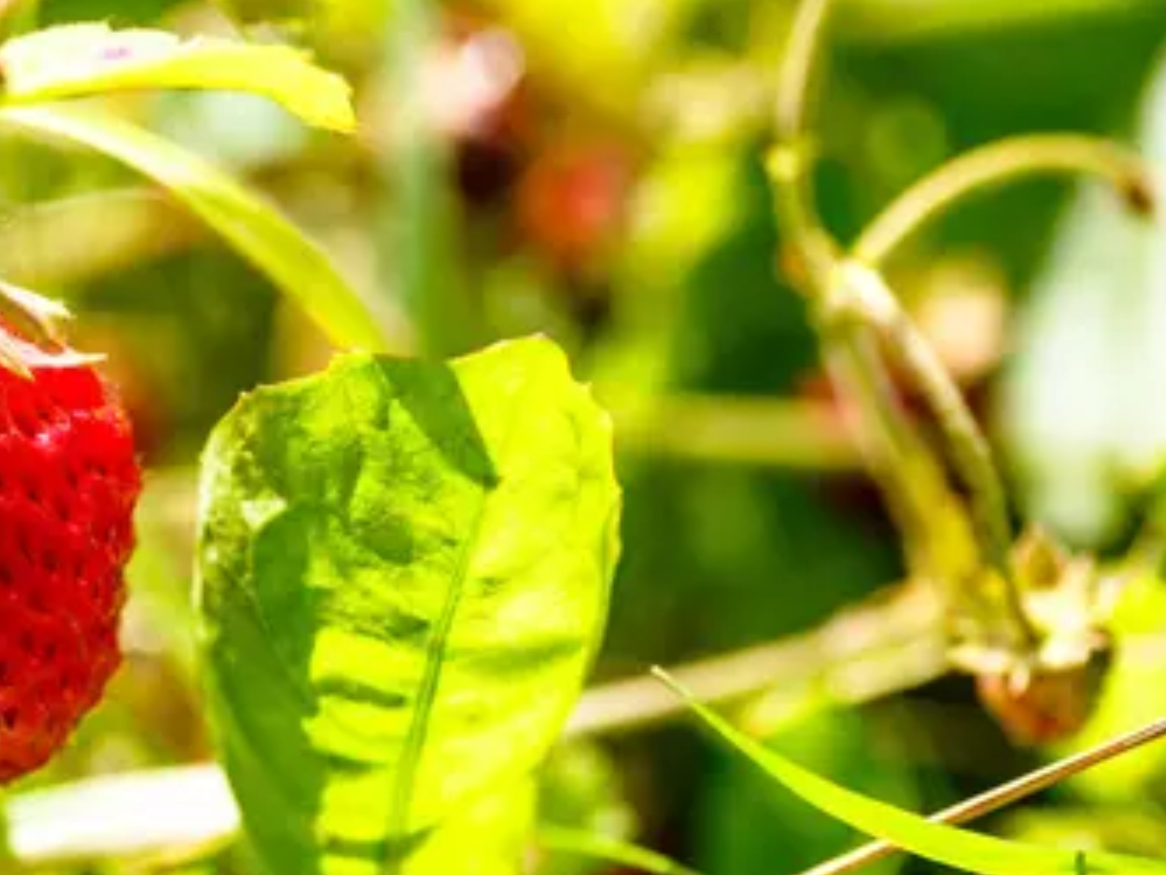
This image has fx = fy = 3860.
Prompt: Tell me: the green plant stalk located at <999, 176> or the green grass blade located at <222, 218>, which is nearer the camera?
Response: the green grass blade

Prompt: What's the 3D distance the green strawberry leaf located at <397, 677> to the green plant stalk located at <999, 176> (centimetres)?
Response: roughly 5.3 cm

